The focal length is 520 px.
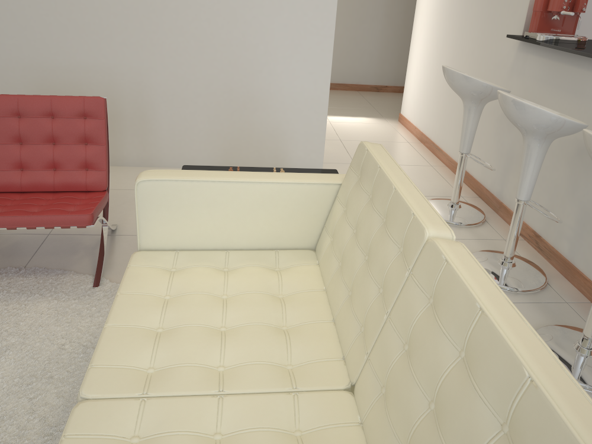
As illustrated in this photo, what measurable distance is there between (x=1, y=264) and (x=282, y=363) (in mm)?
1908

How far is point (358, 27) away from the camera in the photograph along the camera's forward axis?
7.12m

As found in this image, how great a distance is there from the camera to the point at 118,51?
12.3 feet

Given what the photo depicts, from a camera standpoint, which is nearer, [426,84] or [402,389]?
[402,389]

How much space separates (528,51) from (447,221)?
123 centimetres

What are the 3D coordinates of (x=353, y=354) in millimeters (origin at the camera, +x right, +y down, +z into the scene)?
(162, 373, 1508)

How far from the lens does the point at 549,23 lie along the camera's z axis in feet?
10.4

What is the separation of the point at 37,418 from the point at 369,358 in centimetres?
121

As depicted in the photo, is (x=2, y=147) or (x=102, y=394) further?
(x=2, y=147)

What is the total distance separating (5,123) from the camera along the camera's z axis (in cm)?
269

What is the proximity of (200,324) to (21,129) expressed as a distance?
68.0 inches

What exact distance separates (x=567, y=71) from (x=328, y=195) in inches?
72.7

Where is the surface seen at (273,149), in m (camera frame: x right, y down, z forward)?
(-0.18, -0.58, 4.19)

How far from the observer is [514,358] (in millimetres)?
880

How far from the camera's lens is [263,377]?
4.85 ft

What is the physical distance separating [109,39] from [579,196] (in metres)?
3.23

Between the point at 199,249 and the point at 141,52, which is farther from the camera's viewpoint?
the point at 141,52

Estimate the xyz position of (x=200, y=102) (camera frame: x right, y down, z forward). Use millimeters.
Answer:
(-731, -912, 3964)

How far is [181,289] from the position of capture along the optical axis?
73.1 inches

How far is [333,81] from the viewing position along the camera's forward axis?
24.3ft

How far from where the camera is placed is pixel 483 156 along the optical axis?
13.0ft

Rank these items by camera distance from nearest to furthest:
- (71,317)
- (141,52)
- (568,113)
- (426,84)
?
(71,317) → (568,113) → (141,52) → (426,84)

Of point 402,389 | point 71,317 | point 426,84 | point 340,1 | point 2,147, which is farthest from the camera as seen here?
point 340,1
